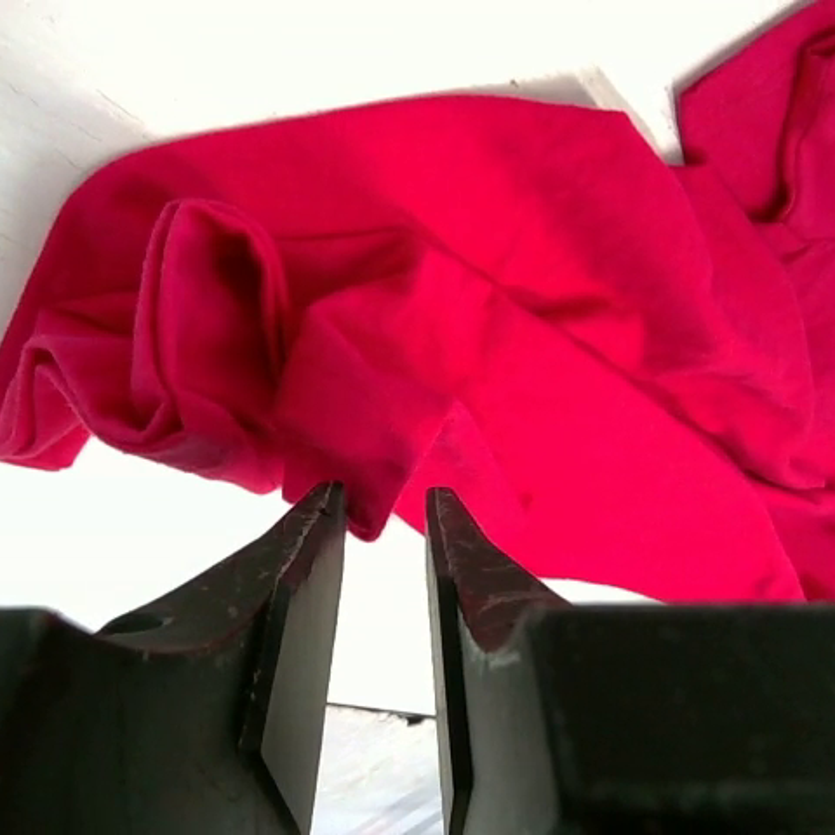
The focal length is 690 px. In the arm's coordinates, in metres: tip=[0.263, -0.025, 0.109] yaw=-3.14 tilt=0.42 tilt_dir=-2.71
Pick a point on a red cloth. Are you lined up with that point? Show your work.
Red cloth: pixel (674, 374)
Going straight down, the gripper lands at: (341, 415)
Error right in the image: about 0.148 m
Error up in the image: about -0.056 m, ignoring height (the point only appears above the landing spot because of the viewpoint)
Image right, in the arm's axes = (cos(yaw), sin(yaw)) = (cos(-3.14), sin(-3.14)) = (-1.000, -0.002)
Image up, in the arm's axes = (-sin(yaw), cos(yaw)) = (0.002, -1.000)
Move = error right * image right + error up * image up = 0.148 * (-1.000, -0.002) + (-0.056) * (0.002, -1.000) = (-0.148, 0.056) m
New position = tip + move = (0.263, -0.025) + (-0.148, 0.056) = (0.115, 0.031) m
Distance to move = sqrt((-0.148)^2 + 0.056^2) = 0.158 m
Lined up (within 0.02 m)? 0.158 >= 0.02, so no
